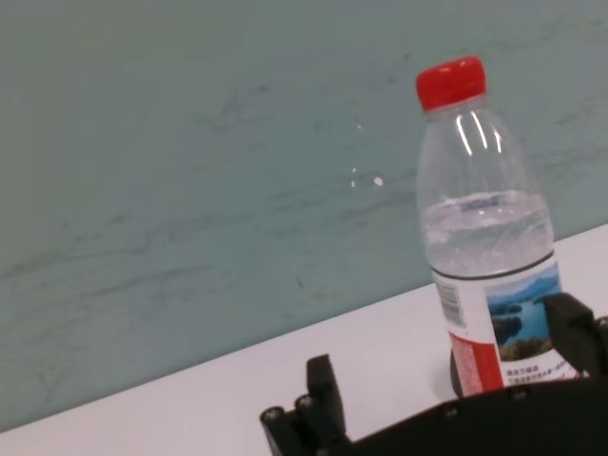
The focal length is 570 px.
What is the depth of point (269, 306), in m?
0.580
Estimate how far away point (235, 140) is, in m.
0.538
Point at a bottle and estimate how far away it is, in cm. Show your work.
Pixel: (486, 227)
Edges: (423, 235), (547, 212)
Apparent size = sqrt((547 - 423)^2 + (235 - 212)^2) = 126 px
True size: about 6.1 cm
Depth = focal length * true size / apparent size = 570 * 6.1 / 126 = 27.6 cm
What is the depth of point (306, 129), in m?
0.550
